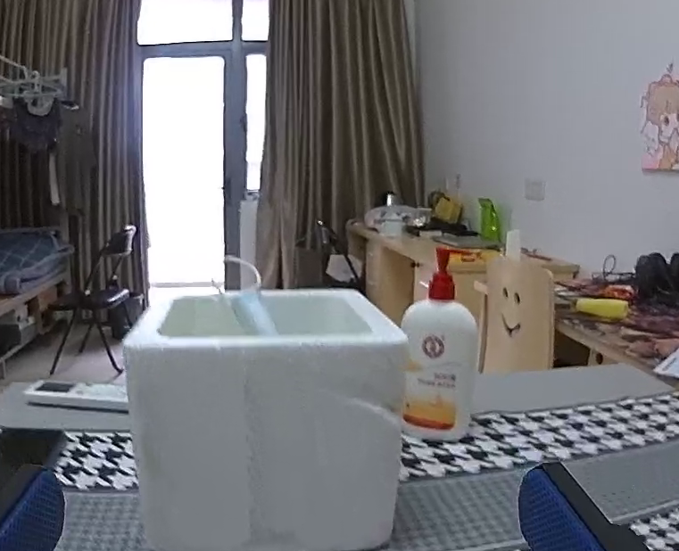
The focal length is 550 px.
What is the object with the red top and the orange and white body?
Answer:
It is a pump bottle.
How much farther from the camera is the spot at 32,322 than the foam box at 269,426? (Unit: metres) Format: JSON
Answer:
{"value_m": 2.60}
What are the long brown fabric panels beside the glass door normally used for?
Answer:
Blocking light and providing privacy
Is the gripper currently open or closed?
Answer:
The gripper is open, with its two blue fingers set wide apart.
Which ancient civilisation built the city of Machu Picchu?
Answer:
The Inca civilisation
Camera-to-spot at 671,521 range? (Unit: metres) Format: JSON
Answer:
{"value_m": 0.38}
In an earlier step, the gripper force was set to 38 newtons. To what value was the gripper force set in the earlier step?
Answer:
38 newtons
distance the spot at 138,112 and the spot at 357,268
(Unit: metres) Format: JSON
Answer:
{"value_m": 1.88}
Guess how far the spot at 277,223 is from the lens. (Unit: metres) Format: JSON
Answer:
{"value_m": 3.78}
